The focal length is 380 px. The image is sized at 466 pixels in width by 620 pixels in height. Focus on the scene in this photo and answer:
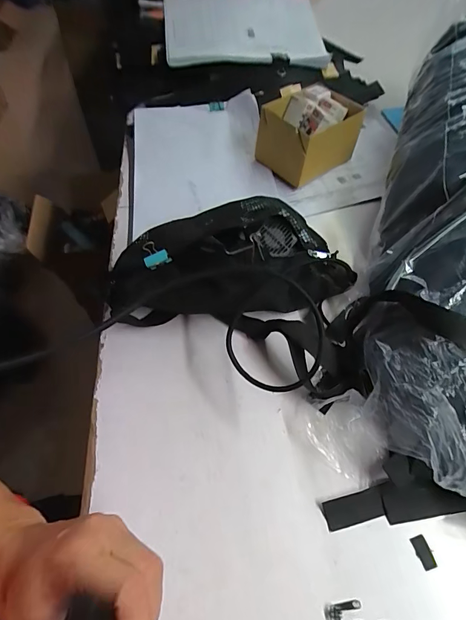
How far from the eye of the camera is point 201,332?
1.437 feet

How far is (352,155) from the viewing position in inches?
24.21

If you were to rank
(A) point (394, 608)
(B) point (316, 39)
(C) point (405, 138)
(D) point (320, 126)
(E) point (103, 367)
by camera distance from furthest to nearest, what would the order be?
(B) point (316, 39)
(D) point (320, 126)
(C) point (405, 138)
(E) point (103, 367)
(A) point (394, 608)

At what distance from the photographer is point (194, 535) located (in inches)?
13.34

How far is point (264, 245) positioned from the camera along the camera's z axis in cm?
42.6

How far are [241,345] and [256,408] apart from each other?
0.075 metres

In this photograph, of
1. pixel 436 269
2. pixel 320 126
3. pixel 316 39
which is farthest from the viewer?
pixel 316 39

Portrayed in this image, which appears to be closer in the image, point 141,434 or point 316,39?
point 141,434

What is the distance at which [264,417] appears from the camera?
15.31 inches

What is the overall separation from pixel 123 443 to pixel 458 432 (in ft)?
0.989

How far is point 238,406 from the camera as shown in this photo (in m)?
0.394

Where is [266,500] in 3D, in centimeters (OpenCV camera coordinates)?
(3.1, 17.7, 35.1)

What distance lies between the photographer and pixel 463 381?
1.016ft

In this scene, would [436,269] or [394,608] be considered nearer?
[394,608]

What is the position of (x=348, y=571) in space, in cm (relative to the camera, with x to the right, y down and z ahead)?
(9.8, 22.1, 31.8)

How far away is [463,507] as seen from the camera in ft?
1.117

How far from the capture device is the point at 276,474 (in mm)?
362

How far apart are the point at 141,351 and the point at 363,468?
10.27 inches

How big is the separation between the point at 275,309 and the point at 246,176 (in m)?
0.268

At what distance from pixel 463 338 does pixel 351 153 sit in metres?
0.400

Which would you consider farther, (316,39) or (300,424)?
(316,39)

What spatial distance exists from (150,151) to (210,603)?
59.6 centimetres

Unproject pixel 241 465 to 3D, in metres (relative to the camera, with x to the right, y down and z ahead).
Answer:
(0.009, 0.152, 0.369)
